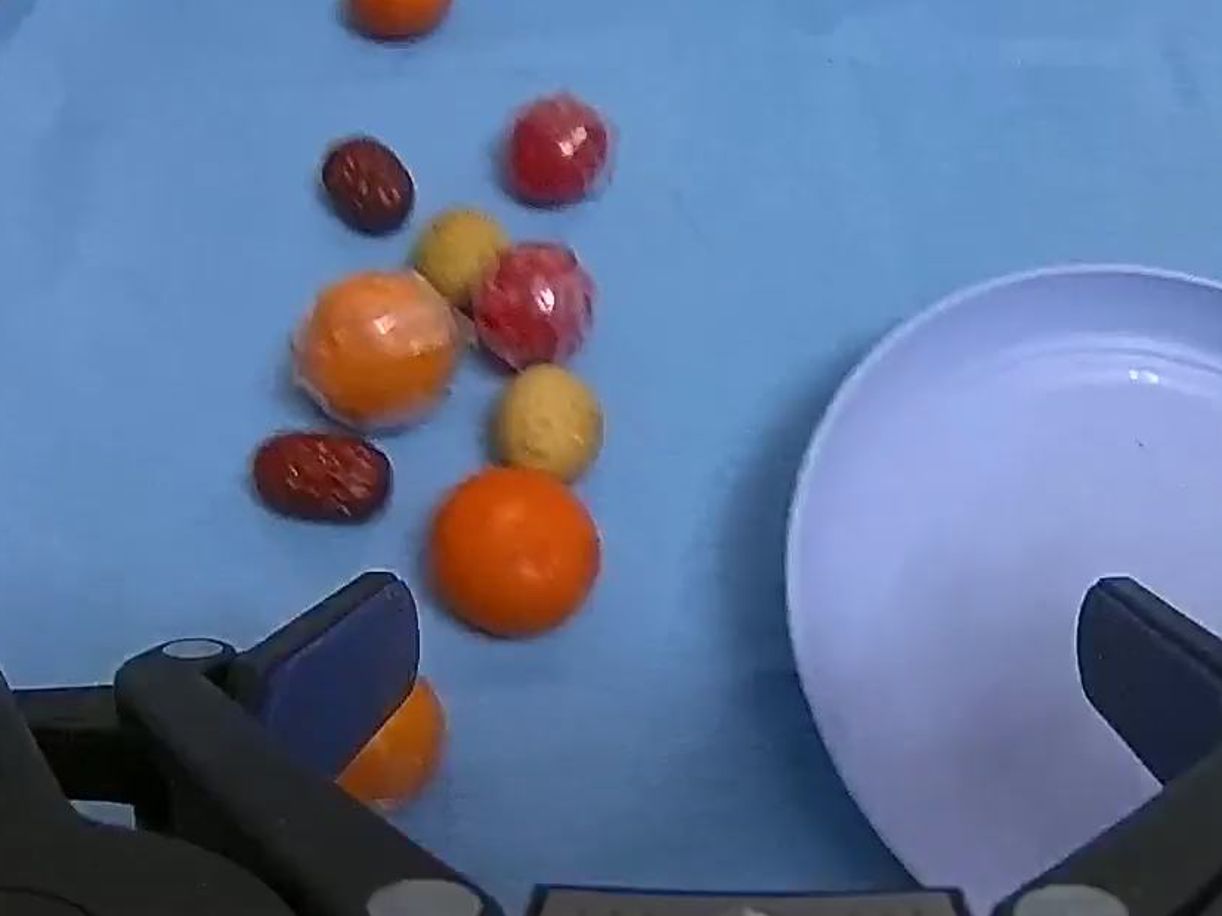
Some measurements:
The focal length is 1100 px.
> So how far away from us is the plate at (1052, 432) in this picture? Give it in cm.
approx. 28.4 cm
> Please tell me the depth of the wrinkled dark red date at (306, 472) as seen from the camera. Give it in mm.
approx. 239 mm
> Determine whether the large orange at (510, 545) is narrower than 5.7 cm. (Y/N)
Y
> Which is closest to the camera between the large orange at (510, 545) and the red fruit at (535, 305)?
the large orange
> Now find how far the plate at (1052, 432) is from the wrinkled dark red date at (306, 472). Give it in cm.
approx. 18.8 cm
